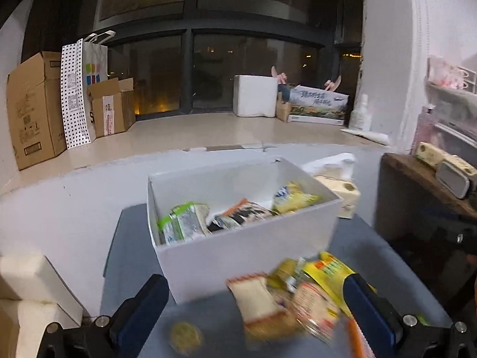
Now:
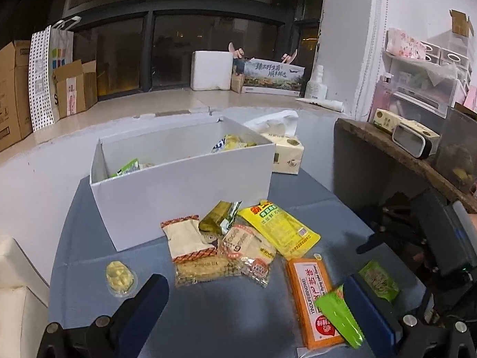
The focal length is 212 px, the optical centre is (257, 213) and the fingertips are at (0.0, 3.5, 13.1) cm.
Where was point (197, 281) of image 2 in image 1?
[266, 340]
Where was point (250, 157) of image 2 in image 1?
[319, 216]
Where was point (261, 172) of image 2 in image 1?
[325, 227]
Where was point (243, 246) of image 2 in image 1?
[312, 308]
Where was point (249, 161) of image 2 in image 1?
[317, 220]
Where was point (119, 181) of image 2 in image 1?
[189, 247]
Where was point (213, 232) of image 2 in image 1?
[280, 289]
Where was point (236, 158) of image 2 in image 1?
[306, 219]
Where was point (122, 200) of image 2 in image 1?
[190, 263]
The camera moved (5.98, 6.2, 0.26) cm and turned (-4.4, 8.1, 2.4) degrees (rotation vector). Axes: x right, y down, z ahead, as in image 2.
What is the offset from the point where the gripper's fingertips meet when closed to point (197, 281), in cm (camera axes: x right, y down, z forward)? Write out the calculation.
Same point in image 1: (266, 340)
Lens distortion: too large to triangulate
Depth ≈ 25.0 cm
Right of the camera ≈ -7.6 cm
Down from the camera ≈ 8.5 cm
Offset = (right, down, depth) - fingertips = (-7.6, 8.5, 25.0) - (0.0, 3.5, 13.1) = (-7.6, 5.0, 11.9) cm
Would the fingertips close on that exact spot? no
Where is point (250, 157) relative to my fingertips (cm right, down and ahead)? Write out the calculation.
Same point in image 1: (319, 216)
Lens distortion: small
With the camera's turn undone = (319, 216) rotated by (4.4, -8.1, -2.4) degrees = (287, 198)
Shift in y = 198 - 157 = 41 px
Pixels from centre = 198 - 213 = -15 px
Depth = (focal length · move down - pixels from centre · move ahead) / shift = (212 · 6.2 - (-15) · 0.26) / 41 = (1314.4 - (-3.9)) / 41 = 1318.3 / 41 = 32.2 cm
Right of the camera ≈ -1.1 cm
Down from the camera ≈ -8.8 cm
Offset = (right, down, depth) - fingertips = (-1.1, -8.8, 32.2) - (0.0, 3.5, 13.1) = (-1.1, -12.3, 19.1) cm
Would the fingertips close on that exact spot? no
